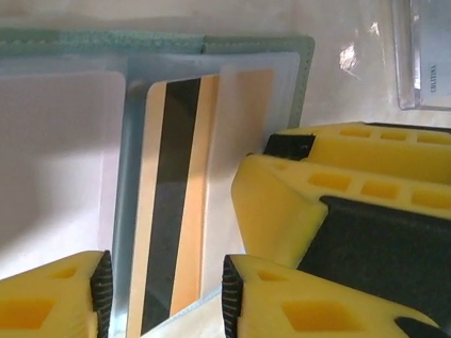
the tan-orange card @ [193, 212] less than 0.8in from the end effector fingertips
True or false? false
